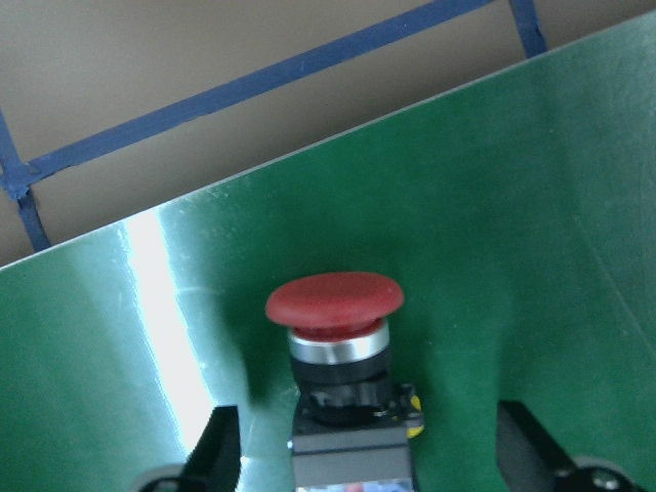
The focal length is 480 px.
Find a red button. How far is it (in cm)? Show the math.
Position in the image: (340, 304)
Edge pixels: (267, 314), (403, 297)
Apparent span = √((403 - 267)² + (314 - 297)²) = 137 px
Real span ≈ 4.2 cm
Distance = focal length · real span / apparent span = 480 · 4.2 / 137 = 14.7 cm
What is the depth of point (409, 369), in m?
0.16
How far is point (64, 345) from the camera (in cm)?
16.0
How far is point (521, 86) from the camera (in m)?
0.15
